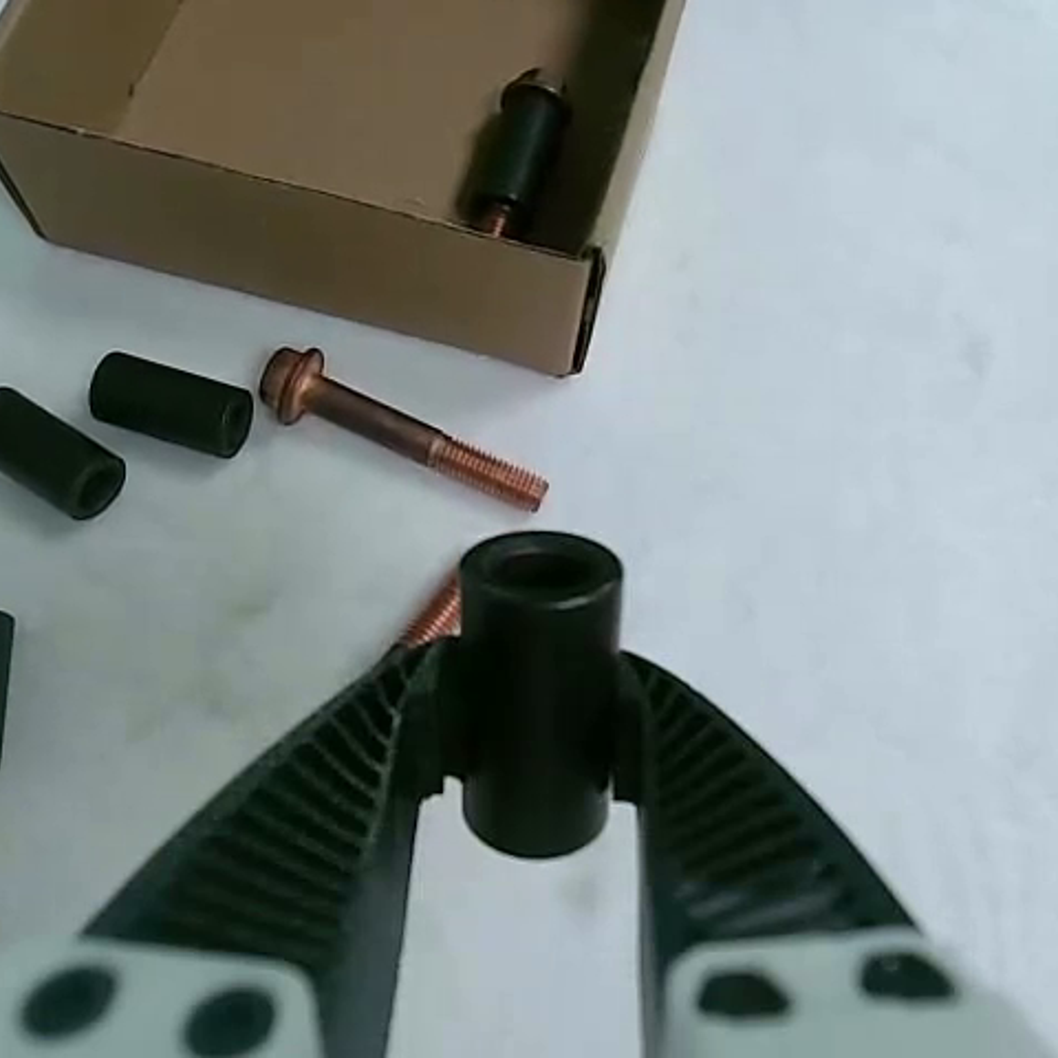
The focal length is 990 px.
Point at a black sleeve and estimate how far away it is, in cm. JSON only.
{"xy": [547, 774], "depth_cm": 12.8}
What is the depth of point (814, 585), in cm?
25.0
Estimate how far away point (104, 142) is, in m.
0.223
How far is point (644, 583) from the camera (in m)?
0.247
